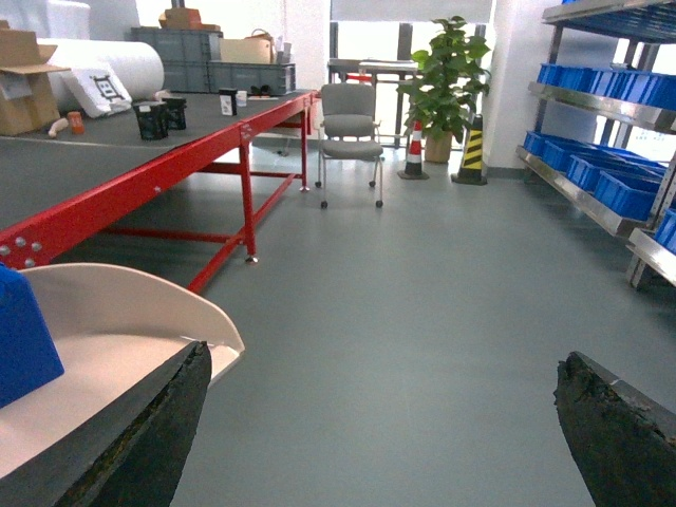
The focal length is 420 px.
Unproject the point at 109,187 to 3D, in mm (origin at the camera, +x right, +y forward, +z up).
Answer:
(-676, 1186, 218)

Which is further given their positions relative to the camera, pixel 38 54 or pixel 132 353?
pixel 38 54

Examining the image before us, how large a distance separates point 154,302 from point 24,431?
0.109 meters

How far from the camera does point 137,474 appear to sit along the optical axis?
2.75 inches

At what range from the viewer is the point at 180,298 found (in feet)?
1.022

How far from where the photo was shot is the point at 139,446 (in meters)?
0.069

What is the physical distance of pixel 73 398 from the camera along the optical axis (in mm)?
268

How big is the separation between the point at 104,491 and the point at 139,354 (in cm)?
26.8

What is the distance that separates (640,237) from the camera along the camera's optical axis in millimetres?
2168

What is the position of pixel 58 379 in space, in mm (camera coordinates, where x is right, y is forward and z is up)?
(-194, 281, -78)

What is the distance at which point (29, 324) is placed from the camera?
25.8cm

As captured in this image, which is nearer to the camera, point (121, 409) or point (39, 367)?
point (121, 409)

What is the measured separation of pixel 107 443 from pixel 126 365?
0.849ft

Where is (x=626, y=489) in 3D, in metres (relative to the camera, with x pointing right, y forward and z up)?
(0.051, 0.076, -0.041)

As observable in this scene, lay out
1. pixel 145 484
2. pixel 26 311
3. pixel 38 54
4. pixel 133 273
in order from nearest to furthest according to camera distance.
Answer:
pixel 145 484, pixel 26 311, pixel 133 273, pixel 38 54

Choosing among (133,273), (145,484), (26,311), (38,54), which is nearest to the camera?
(145,484)

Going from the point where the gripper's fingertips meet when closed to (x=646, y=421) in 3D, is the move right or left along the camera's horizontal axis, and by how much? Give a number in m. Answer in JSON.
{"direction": "right", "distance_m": 0.044}

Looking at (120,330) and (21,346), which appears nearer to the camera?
(21,346)

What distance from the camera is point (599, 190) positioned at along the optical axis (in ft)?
8.600

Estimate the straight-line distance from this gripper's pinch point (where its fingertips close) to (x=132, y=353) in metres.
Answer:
0.263

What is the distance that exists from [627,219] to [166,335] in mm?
2663

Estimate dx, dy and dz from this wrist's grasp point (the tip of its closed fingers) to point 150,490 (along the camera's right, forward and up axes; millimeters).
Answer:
(-44, -26, -18)

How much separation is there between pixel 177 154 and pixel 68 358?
4.611 ft

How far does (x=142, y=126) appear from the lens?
169.1cm

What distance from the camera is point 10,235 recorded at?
0.890 meters

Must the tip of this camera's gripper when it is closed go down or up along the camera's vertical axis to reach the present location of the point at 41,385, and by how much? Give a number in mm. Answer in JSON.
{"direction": "down", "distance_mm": 57}
